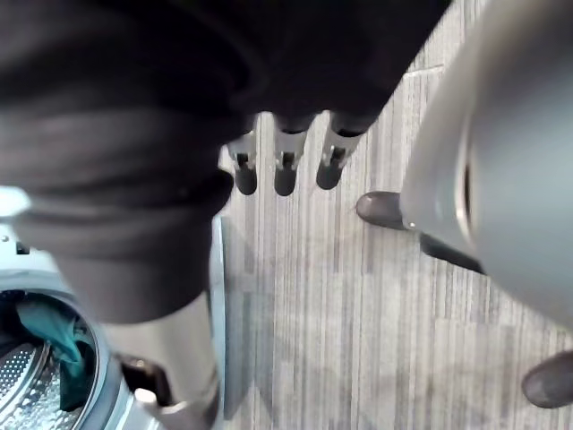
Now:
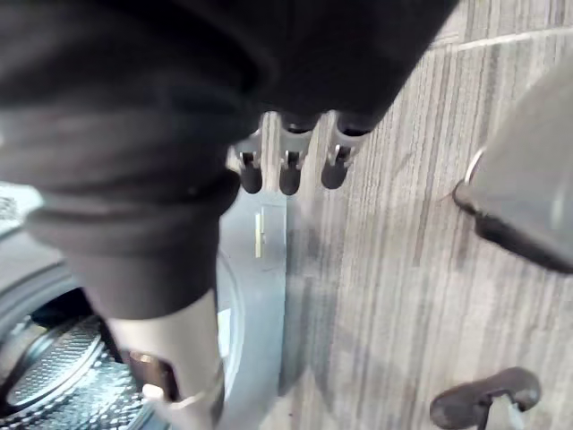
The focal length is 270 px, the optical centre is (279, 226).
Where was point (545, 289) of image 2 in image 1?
[439, 281]
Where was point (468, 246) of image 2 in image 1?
[374, 251]
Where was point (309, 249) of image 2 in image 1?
[245, 264]
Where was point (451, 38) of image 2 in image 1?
hidden
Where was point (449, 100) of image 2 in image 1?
hidden
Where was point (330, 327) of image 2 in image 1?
[270, 339]
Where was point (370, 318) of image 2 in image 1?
[303, 325]
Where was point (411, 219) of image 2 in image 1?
[328, 229]
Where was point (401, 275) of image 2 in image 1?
[325, 281]
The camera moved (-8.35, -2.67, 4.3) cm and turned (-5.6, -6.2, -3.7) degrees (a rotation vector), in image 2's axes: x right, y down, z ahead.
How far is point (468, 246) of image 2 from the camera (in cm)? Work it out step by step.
Match in image 1: (374, 251)
Lens distortion: small
Corrected for the turn = (374, 251) rotated by (5.6, 6.2, 3.7) degrees = (407, 232)
Parallax in x = 407 - 468 = -61 px
Pixels from centre = 407 - 279 = 128 px
Depth = (focal length * move right - pixels from centre * move ahead) / parallax = (270 * (-8.35) - 128 * 4.3) / (-61) = (-2254.5 - 550.4) / (-61) = -2804.9 / (-61) = 46.0 cm
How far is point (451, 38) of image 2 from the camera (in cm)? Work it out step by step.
Match in image 1: hidden, so can't triangulate
Depth by eye: about 45.8 cm
